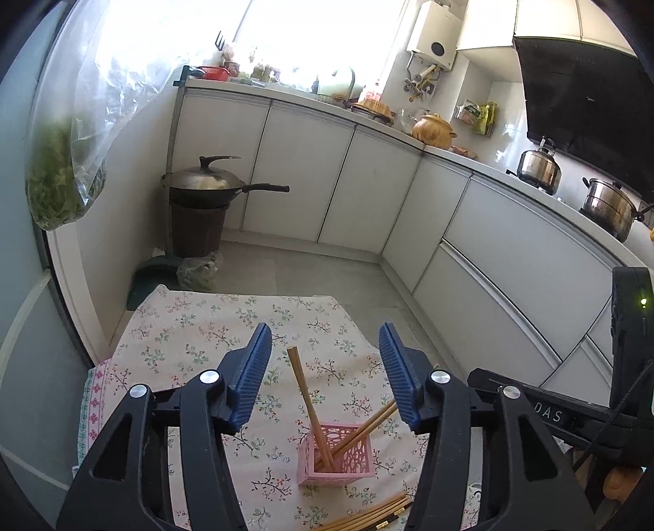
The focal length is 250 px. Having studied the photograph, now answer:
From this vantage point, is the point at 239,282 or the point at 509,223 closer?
the point at 509,223

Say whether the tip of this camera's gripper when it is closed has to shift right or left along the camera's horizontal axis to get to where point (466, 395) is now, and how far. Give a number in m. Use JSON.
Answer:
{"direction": "right", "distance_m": 0.045}

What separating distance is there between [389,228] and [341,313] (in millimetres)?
916

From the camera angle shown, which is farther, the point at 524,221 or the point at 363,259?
the point at 363,259

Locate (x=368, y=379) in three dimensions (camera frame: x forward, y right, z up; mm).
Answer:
(469, 83, -228)

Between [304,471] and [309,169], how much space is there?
112.7 centimetres

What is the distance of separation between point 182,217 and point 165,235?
0.321 ft

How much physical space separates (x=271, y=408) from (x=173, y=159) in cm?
107.9

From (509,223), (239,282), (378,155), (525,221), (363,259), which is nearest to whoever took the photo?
(525,221)

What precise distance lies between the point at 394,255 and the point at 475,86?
136.2 centimetres

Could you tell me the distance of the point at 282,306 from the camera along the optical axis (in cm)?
56.2

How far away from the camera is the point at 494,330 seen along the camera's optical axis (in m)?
0.712

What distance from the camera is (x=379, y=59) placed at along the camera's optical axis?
1.321m

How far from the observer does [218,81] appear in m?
0.766

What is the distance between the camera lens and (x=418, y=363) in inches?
3.43

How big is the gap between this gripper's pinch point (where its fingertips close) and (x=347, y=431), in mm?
232

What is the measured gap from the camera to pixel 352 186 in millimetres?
1210

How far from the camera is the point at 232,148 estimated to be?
0.963m

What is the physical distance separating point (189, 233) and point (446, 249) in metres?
1.050

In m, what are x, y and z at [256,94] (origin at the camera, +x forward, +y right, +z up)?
(0.853, -0.297, 0.725)

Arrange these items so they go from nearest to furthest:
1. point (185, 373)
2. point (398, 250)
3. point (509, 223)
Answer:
point (185, 373)
point (509, 223)
point (398, 250)

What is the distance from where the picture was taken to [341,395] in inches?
16.51

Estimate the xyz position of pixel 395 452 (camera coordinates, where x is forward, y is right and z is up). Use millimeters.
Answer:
(333, 116, -316)

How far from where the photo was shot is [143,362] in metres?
0.326

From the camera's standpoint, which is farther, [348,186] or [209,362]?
[348,186]

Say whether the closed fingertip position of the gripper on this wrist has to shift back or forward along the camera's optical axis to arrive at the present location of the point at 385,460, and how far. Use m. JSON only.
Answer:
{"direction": "forward", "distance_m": 0.186}

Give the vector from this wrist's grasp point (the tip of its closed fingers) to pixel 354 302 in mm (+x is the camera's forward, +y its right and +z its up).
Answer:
(1023, 129, -129)
